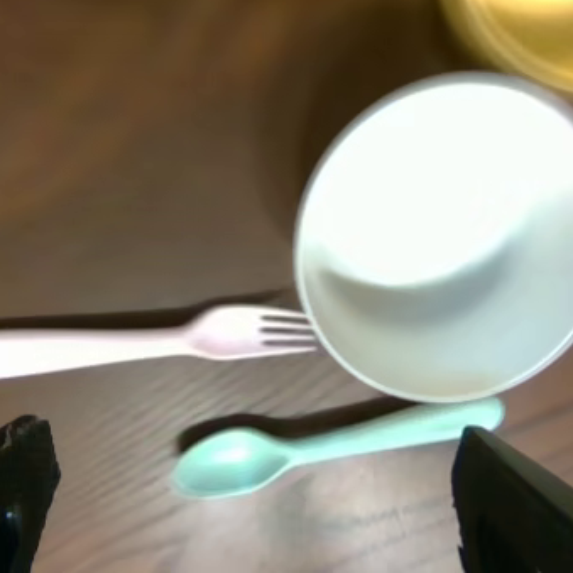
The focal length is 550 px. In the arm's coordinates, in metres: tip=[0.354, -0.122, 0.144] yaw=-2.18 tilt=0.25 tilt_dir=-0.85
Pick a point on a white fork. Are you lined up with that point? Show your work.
White fork: pixel (239, 330)
Spot straight below the gripper: (227, 282)
Offset right in the image: about 0.005 m
Offset up in the image: about -0.021 m
Image right, in the arm's axes = (cos(yaw), sin(yaw)) = (cos(-2.18), sin(-2.18)) = (-0.572, -0.820)
Image up, in the arm's axes = (-sin(yaw), cos(yaw)) = (0.820, -0.572)
Move = offset right * image right + offset up * image up = 0.005 * (-0.572, -0.820) + (-0.021) * (0.820, -0.572) = (-0.020, 0.008) m
New position = tip + move = (0.354, -0.122) + (-0.020, 0.008) = (0.334, -0.114) m
Length of the move = sqrt((-0.020)^2 + 0.008^2) = 0.022 m
Lined up (within 0.02 m)? 0.022 >= 0.02, so no
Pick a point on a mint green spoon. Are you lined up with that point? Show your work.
Mint green spoon: pixel (235, 462)
Spot straight below the gripper: (227, 282)
Offset right in the image: about 0.003 m
Offset up in the image: about -0.087 m
Image right, in the arm's axes = (cos(yaw), sin(yaw)) = (cos(-2.18), sin(-2.18)) = (-0.572, -0.820)
Image up, in the arm's axes = (-sin(yaw), cos(yaw)) = (0.820, -0.572)
Move = offset right * image right + offset up * image up = 0.003 * (-0.572, -0.820) + (-0.087) * (0.820, -0.572) = (-0.073, 0.047) m
New position = tip + move = (0.354, -0.122) + (-0.073, 0.047) = (0.281, -0.075) m
Length of the move = sqrt((-0.073)^2 + 0.047^2) = 0.087 m
Lined up (within 0.02 m)? 0.087 >= 0.02, so no
